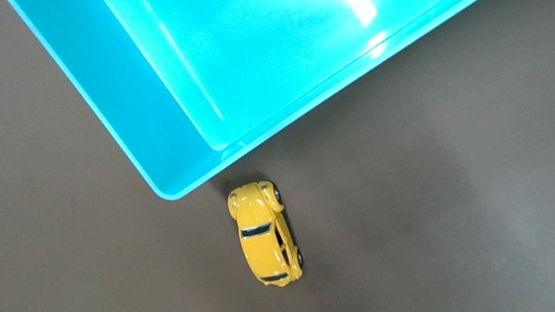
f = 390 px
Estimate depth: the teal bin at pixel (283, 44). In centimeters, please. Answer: 33.1 centimeters.
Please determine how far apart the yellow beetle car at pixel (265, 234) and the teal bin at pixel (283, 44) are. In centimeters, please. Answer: 16.6 centimeters.
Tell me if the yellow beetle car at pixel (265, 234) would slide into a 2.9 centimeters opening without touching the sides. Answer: No.
